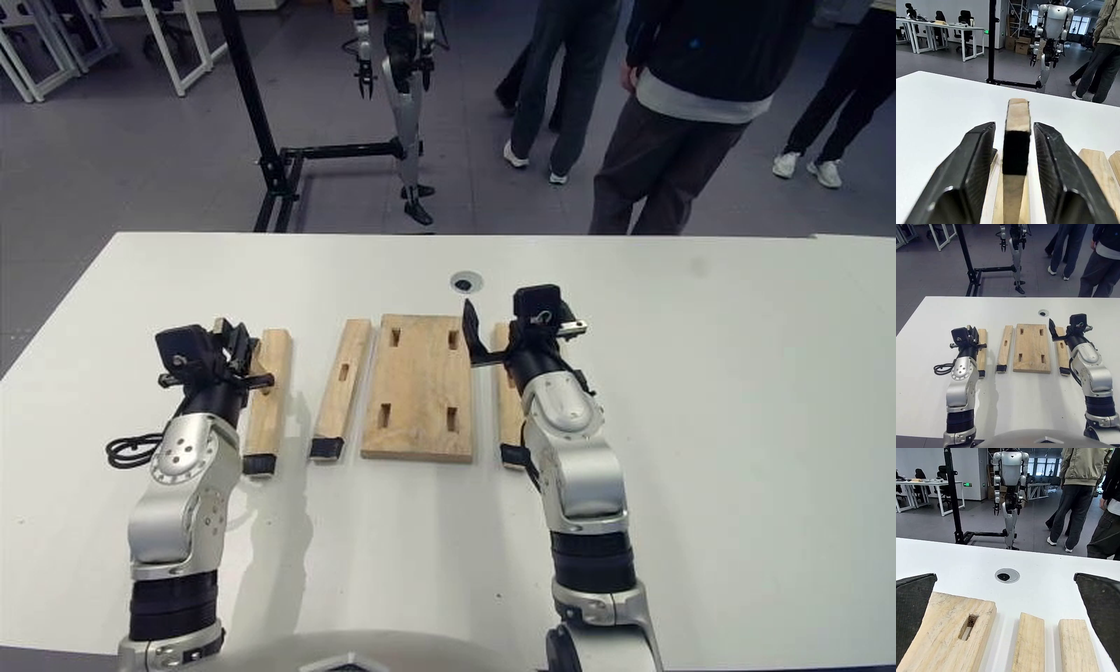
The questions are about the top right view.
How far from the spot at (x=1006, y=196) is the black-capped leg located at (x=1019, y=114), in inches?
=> 2.1 in
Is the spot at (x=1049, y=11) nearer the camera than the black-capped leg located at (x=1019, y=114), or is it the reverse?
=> the black-capped leg located at (x=1019, y=114)
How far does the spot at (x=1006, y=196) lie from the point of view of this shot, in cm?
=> 8.8 cm
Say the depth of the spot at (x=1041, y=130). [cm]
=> 8.3 cm
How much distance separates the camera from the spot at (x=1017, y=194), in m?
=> 0.087 m
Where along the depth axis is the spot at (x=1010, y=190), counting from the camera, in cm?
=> 8.6 cm
